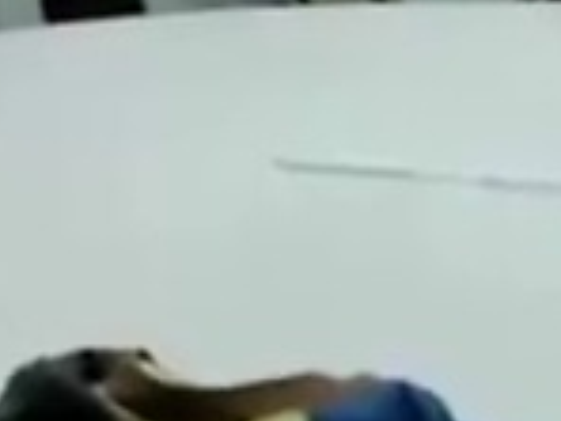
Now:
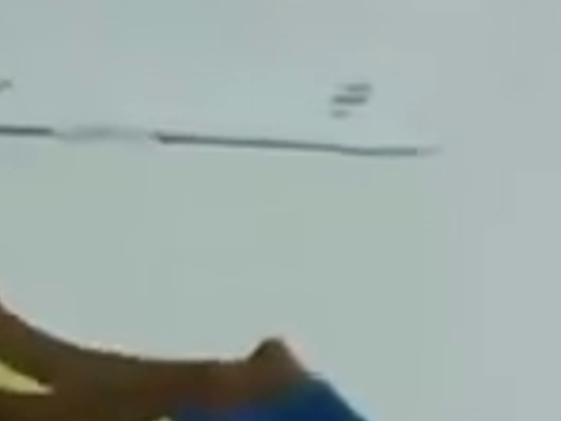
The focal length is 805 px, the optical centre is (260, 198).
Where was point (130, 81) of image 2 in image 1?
[449, 155]
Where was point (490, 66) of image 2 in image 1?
out of view
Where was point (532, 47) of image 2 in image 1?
out of view
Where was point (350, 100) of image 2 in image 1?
out of view
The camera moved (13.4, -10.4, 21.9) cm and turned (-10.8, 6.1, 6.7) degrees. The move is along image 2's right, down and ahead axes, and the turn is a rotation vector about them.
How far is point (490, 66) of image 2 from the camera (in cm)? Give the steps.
Same point in image 1: out of view, so can't triangulate
Estimated depth ~ 32.5 cm
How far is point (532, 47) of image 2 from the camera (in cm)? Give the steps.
Same point in image 1: out of view, so can't triangulate
Estimated depth ~ 32.9 cm
